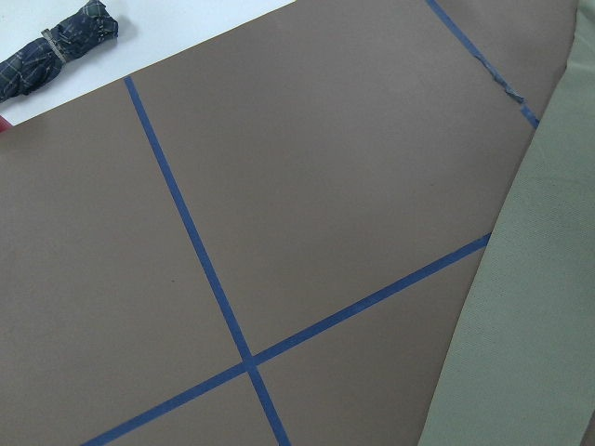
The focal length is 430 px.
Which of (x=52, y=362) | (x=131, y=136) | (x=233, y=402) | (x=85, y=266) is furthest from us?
(x=131, y=136)

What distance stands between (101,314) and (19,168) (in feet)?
0.729

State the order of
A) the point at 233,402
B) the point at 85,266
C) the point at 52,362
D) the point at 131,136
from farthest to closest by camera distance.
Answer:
the point at 131,136 → the point at 85,266 → the point at 52,362 → the point at 233,402

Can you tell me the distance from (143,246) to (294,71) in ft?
0.923

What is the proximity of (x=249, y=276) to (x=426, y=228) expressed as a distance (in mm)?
193

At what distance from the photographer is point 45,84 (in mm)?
697

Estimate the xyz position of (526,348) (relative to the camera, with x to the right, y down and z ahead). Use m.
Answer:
(0.215, 0.116, 0.407)

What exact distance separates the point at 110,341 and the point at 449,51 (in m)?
0.515

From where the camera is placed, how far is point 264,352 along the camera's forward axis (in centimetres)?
42.5

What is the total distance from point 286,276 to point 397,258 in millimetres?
116

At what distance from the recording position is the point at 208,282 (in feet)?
1.492

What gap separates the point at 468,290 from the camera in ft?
1.416

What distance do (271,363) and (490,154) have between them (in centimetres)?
32.8

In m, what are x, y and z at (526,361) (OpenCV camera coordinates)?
(0.213, 0.127, 0.403)

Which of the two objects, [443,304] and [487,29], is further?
[487,29]

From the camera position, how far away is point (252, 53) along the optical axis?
559 mm

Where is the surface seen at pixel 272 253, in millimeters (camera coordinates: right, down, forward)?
(-27, 30, 461)

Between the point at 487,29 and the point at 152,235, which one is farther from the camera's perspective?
the point at 487,29

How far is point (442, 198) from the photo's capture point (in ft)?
1.536

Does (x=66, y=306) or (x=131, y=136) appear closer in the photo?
(x=66, y=306)

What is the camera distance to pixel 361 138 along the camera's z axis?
50.2 centimetres

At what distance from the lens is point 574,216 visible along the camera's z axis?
0.450 metres

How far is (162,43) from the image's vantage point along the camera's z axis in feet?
2.322
